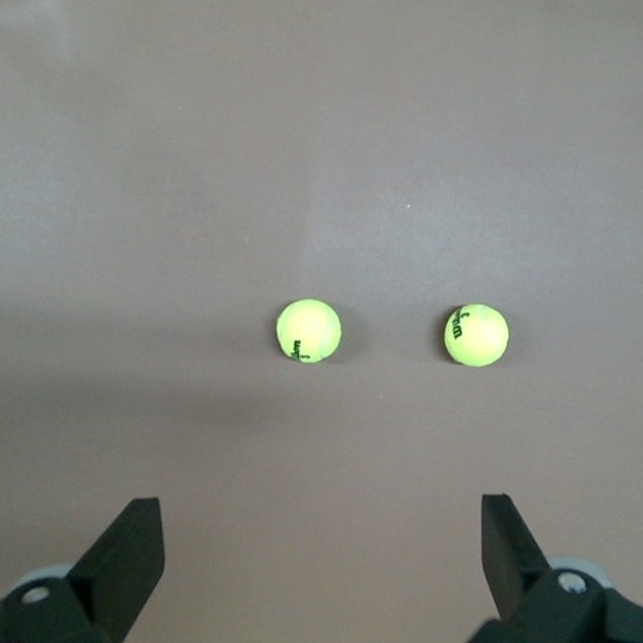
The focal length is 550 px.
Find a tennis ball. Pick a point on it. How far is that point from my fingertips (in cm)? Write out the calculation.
Where the fingertips would meet: at (322, 506), depth ≈ 16.4 cm
Tennis ball: at (309, 330), depth ≈ 55.2 cm
Forward = object depth - fingertip depth = 55.2 - 16.4 = 38.8 cm
Right of the fingertips ≈ -3.9 cm
Down from the fingertips ≈ -3.7 cm
Straight-line distance = √(forward² + right² + down²) = √(38.8² + (-3.9)² + (-3.7)²) = 39.2 cm
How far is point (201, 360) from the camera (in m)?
0.610
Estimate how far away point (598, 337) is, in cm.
62.5
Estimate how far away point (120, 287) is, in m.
0.601
